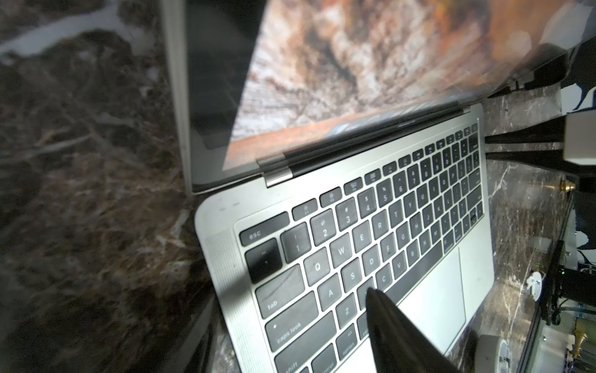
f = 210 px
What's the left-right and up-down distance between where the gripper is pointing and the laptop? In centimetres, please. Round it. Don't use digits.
Right two centimetres, then up four centimetres
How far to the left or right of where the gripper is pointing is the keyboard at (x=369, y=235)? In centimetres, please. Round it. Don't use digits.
Right five centimetres
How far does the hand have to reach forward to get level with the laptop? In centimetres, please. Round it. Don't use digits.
Five centimetres
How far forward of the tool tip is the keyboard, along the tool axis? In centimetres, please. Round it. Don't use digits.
Five centimetres
